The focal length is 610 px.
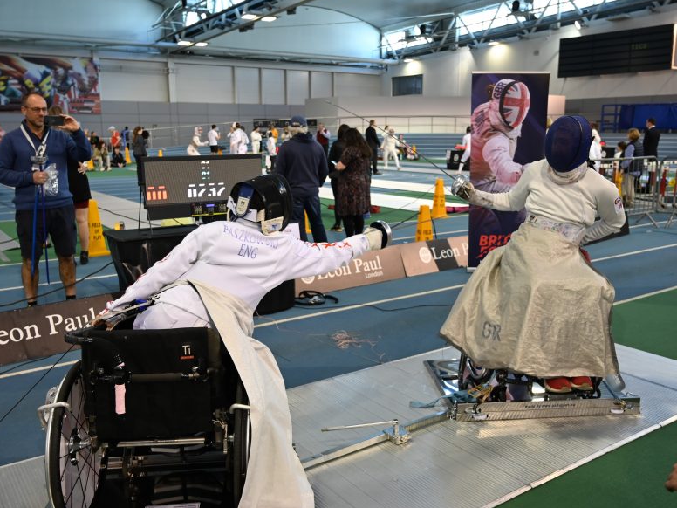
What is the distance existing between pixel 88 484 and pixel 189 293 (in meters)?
1.04

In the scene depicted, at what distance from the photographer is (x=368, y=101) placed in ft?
105

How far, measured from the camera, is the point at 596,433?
3.34 m

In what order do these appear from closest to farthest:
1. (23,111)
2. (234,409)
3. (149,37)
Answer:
1. (234,409)
2. (23,111)
3. (149,37)

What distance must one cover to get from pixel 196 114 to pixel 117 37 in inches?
200

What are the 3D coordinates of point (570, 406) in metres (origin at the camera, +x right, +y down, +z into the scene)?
(1.36, 0.89, 3.54)

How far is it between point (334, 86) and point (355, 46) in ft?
8.83

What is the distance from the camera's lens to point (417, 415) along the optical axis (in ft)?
11.8

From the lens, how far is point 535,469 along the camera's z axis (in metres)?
2.99

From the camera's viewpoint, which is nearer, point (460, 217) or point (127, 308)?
point (127, 308)

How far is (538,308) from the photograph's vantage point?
3248mm

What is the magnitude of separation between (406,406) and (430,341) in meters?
1.22

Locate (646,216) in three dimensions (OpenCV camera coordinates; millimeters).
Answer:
(5567, -684, 10933)

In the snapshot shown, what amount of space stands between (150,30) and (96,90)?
3.83 metres

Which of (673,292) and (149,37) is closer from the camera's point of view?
(673,292)

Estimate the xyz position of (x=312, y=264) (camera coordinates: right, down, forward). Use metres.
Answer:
(-0.12, 0.05, 2.82)

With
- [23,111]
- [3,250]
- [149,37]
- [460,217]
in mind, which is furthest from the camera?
[149,37]

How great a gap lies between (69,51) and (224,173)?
26782 mm

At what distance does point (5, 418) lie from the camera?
366cm

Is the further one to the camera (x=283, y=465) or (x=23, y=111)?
(x=23, y=111)

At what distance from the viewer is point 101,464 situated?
2411 mm

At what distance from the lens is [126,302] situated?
2.58 meters

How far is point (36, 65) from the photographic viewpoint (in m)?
27.5
